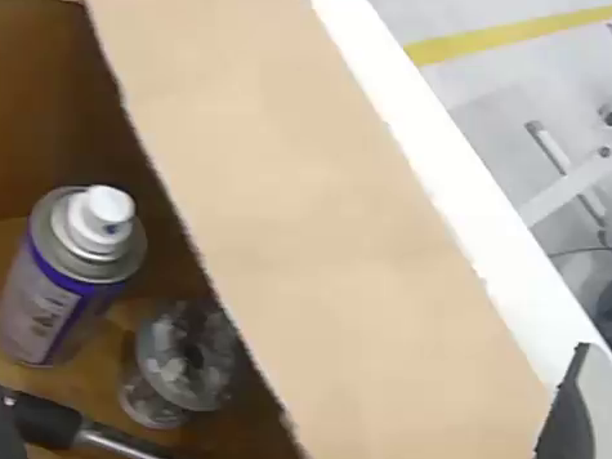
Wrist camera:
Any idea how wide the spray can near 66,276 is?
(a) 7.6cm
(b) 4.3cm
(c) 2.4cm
b
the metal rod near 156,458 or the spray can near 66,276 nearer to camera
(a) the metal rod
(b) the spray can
b
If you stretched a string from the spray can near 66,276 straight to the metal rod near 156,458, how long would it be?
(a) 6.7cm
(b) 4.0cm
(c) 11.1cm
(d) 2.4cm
c
